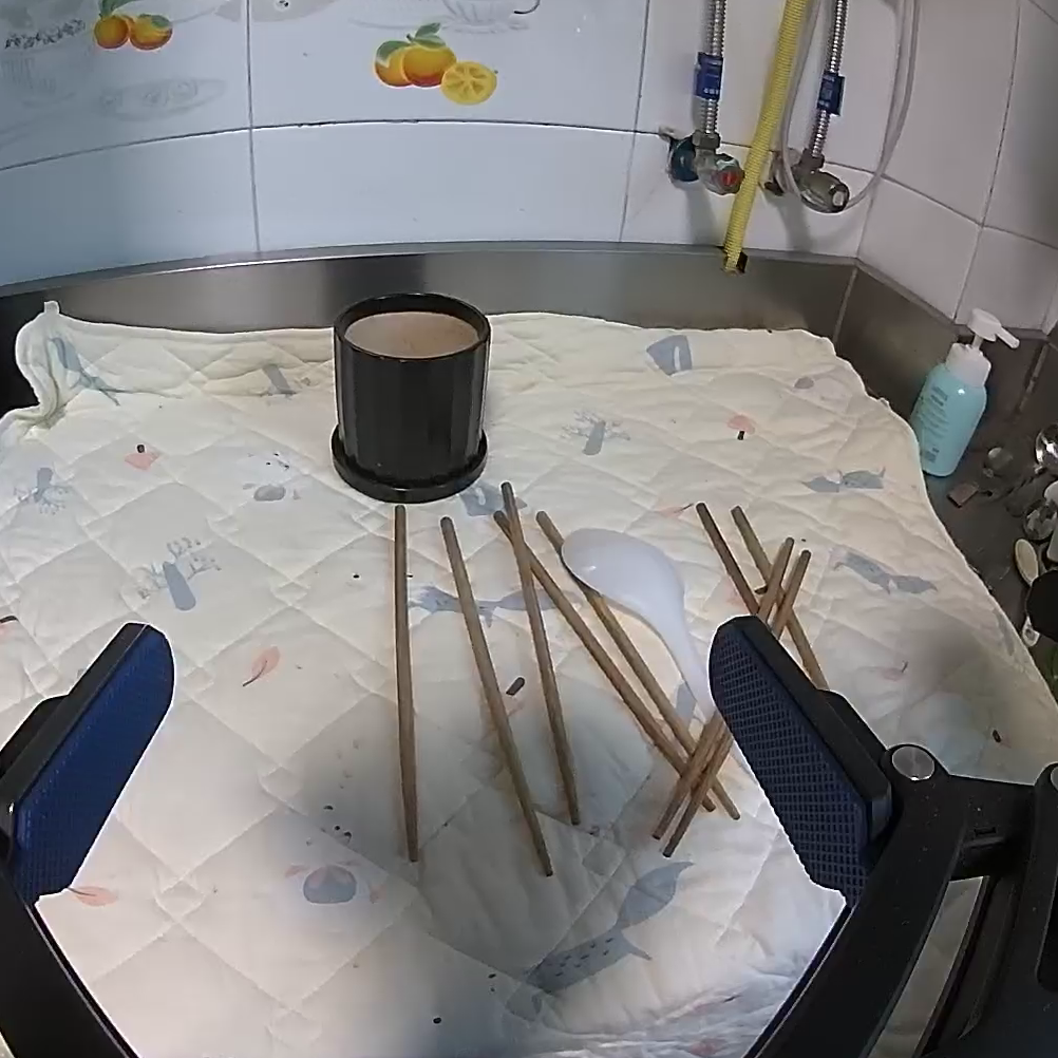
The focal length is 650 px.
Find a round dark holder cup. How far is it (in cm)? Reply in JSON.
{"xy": [386, 384], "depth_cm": 39.5}
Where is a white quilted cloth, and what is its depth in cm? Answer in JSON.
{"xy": [246, 919], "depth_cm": 21.4}
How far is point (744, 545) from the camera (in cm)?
41.2
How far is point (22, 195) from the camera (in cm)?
44.2
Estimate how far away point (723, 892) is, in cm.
22.1
